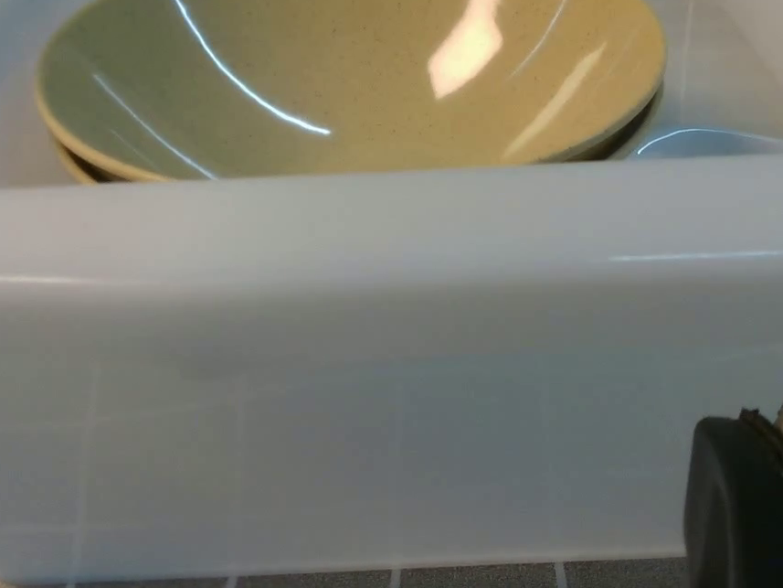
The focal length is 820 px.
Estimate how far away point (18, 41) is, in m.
0.303
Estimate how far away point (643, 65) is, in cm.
29.2
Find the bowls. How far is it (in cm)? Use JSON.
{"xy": [347, 58], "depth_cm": 38.7}
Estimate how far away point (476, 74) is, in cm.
38.0
